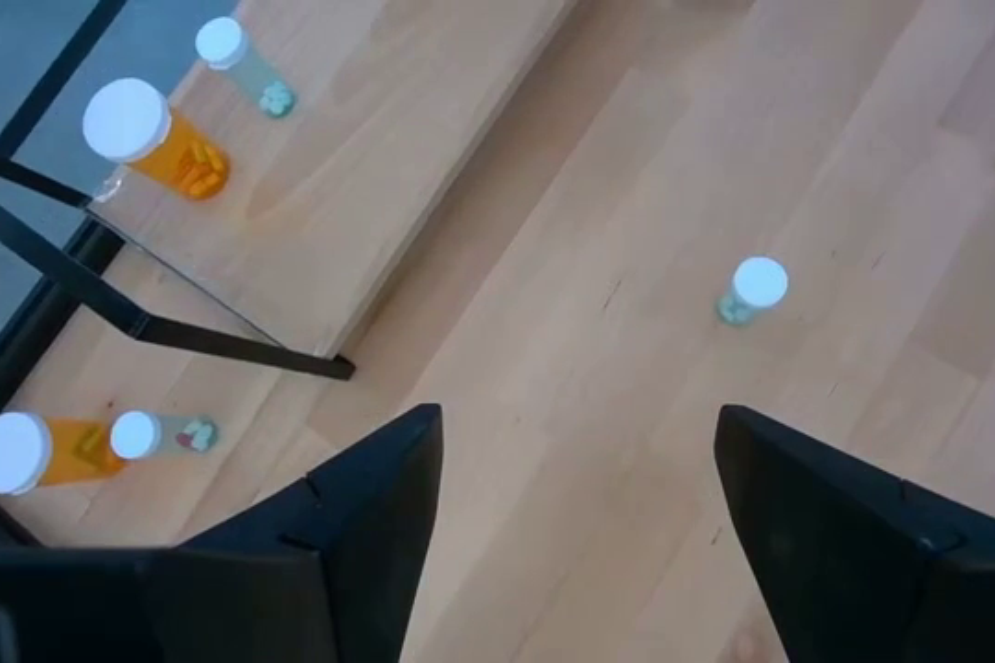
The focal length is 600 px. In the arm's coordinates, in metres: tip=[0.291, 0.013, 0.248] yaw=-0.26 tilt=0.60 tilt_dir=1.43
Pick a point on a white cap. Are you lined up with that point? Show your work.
White cap: pixel (11, 448)
Going straight down, the gripper lands at: (575, 472)
Gap right in the picture ≈ -0.317 m
Gap up in the picture ≈ 0.012 m
Picture right, in the arm's axes = (cos(yaw), sin(yaw)) = (cos(-0.26), sin(-0.26)) = (0.966, -0.257)
Picture up, in the arm's axes = (-sin(yaw), cos(yaw)) = (0.257, 0.966)
Move = gap right * picture right + gap up * picture up = -0.317 * (0.966, -0.257) + 0.012 * (0.257, 0.966) = (-0.303, 0.093) m
New position = tip + move = (0.291, 0.013) + (-0.303, 0.093) = (-0.012, 0.106) m
Distance to move = sqrt((-0.303)^2 + 0.093^2) = 0.317 m
Lined up (within 0.02 m)? 0.317 >= 0.02, so no
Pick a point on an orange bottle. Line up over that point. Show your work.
Orange bottle: pixel (139, 131)
Going straight down, the gripper lands at: (575, 472)
Gap right in the picture ≈ -0.225 m
Gap up in the picture ≈ 0.172 m
Picture right, in the arm's axes = (cos(yaw), sin(yaw)) = (cos(-0.26), sin(-0.26)) = (0.966, -0.257)
Picture up, in the arm's axes = (-sin(yaw), cos(yaw)) = (0.257, 0.966)
Move = gap right * picture right + gap up * picture up = -0.225 * (0.966, -0.257) + 0.172 * (0.257, 0.966) = (-0.173, 0.224) m
New position = tip + move = (0.291, 0.013) + (-0.173, 0.224) = (0.118, 0.237) m
Distance to move = sqrt((-0.173)^2 + 0.224^2) = 0.283 m
Lined up before moving (within 0.02 m)? 0.283 >= 0.02, so no
